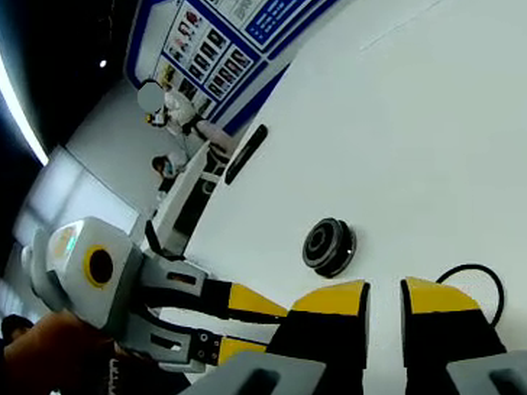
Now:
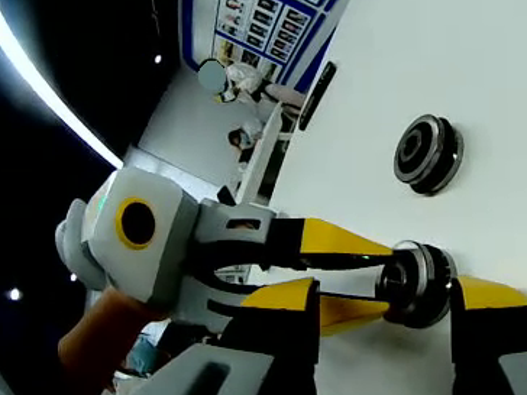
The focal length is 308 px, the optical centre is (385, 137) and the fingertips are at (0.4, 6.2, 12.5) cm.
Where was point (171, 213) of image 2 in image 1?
[123, 260]
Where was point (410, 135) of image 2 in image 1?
[317, 231]
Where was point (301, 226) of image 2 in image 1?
[229, 288]
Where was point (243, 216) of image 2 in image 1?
[182, 271]
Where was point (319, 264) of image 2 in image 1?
[240, 317]
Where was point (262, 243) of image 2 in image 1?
[197, 296]
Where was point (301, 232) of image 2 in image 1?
[229, 292]
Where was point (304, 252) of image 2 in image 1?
[231, 308]
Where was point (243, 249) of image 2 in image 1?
[181, 297]
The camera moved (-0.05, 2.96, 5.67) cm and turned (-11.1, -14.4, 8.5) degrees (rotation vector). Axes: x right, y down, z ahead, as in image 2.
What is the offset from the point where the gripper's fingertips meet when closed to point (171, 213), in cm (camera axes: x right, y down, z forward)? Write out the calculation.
Same point in image 1: (123, 260)
Lens distortion: too large to triangulate
Estimated depth ≈ 13.2 cm
Right of the camera ≈ -11.4 cm
Down from the camera ≈ 4.0 cm
Offset = (right, down, depth) − fingertips = (-11.4, 4.0, 13.2) − (0.4, 6.2, 12.5) = (-11.8, -2.2, 0.7) cm
Between the fingers? no
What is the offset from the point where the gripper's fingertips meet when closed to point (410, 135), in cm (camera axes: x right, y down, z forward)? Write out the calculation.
Same point in image 1: (317, 231)
Lens distortion: too large to triangulate
Estimated depth ≈ 17.7 cm
Right of the camera = (x − centre x) × depth ÷ focal length = (410 − 385) × 17.7 ÷ 308 = 1.4 cm
Down from the camera = (y − centre y) × depth ÷ focal length = (135 − 137) × 17.7 ÷ 308 = -0.1 cm
Offset = (right, down, depth) − fingertips = (1.4, -0.1, 17.7) − (0.4, 6.2, 12.5) = (1.0, -6.3, 5.2) cm
Between the fingers? no
